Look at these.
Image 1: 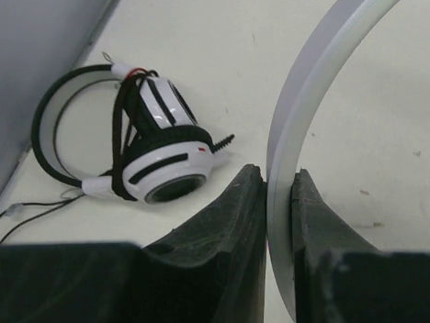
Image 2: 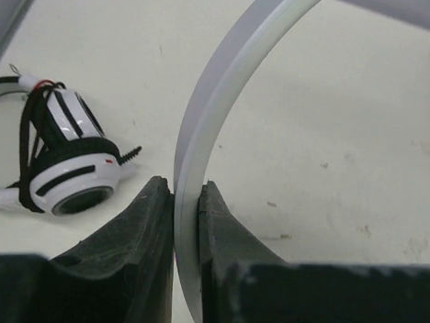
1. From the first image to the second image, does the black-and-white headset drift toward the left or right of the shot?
left
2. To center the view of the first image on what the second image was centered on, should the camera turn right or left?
right
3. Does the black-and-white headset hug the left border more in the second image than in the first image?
yes
